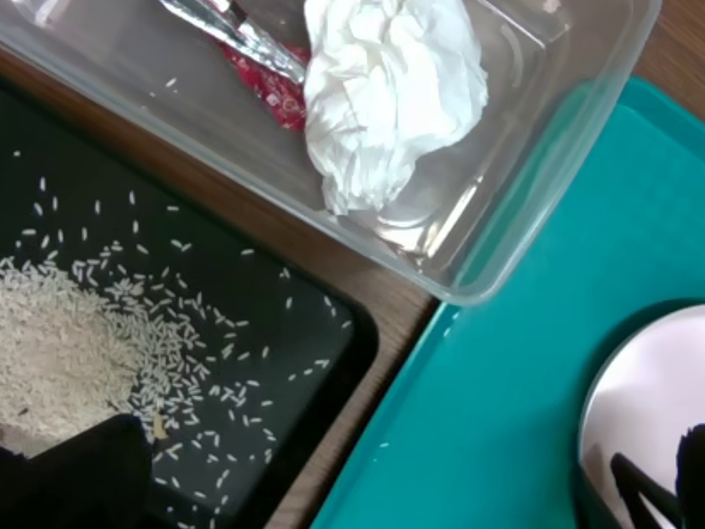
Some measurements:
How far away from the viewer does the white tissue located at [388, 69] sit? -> around 288 mm
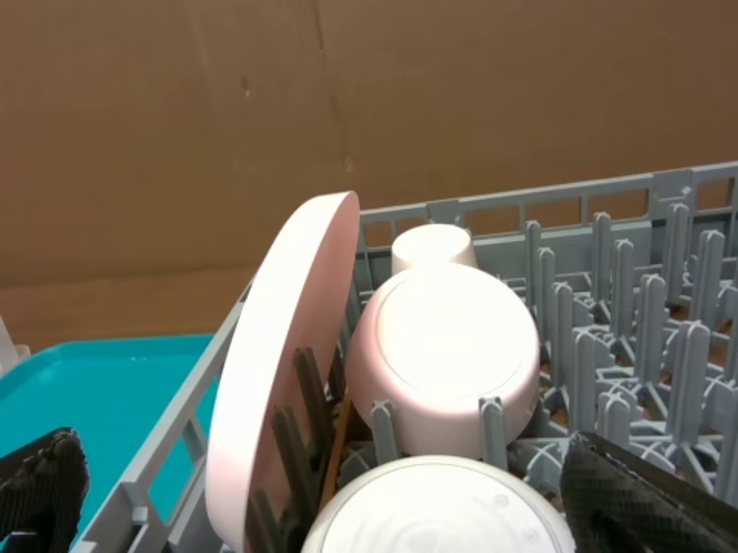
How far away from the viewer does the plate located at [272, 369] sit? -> around 177 mm
